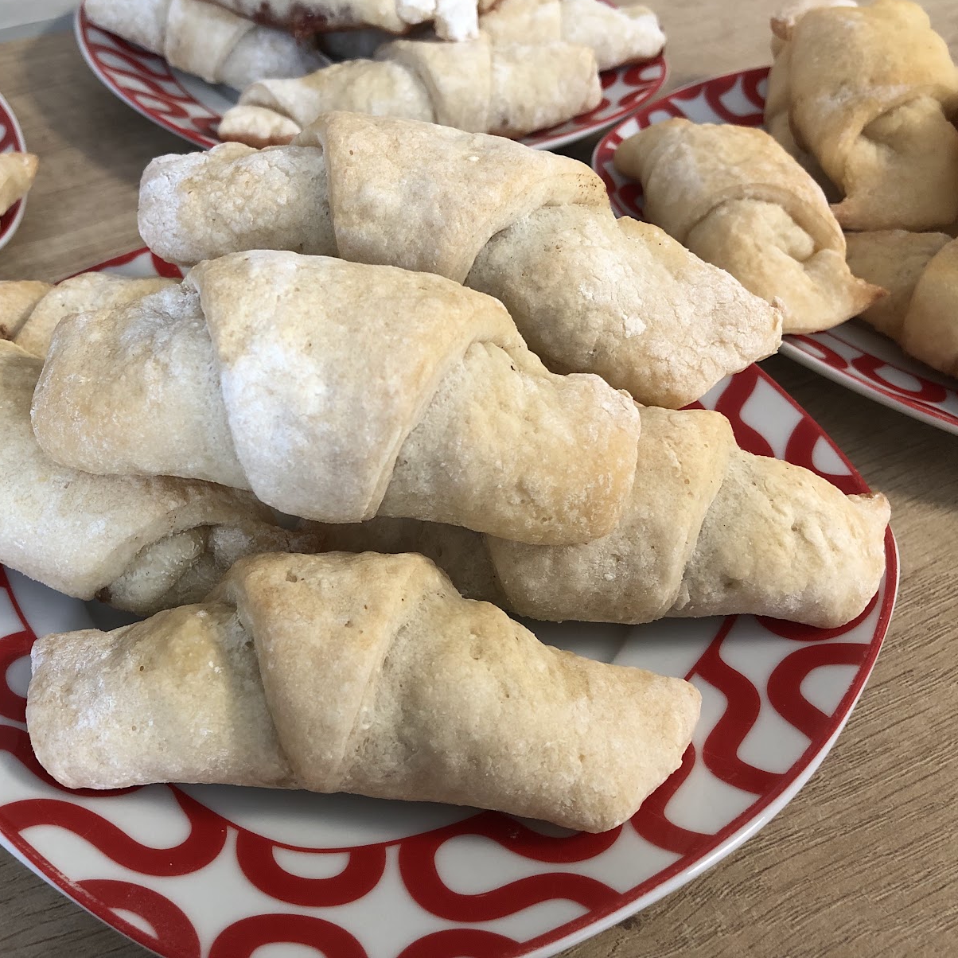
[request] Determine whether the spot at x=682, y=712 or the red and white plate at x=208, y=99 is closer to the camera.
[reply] the spot at x=682, y=712
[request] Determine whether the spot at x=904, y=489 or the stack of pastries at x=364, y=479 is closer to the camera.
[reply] the stack of pastries at x=364, y=479
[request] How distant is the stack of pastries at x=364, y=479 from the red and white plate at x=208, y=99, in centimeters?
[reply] approx. 24.8 centimeters
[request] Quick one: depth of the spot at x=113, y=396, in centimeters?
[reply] approx. 22.8 centimeters
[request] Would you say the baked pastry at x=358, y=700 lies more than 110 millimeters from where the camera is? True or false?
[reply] true
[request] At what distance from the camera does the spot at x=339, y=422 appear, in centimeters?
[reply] approx. 21.5 centimeters
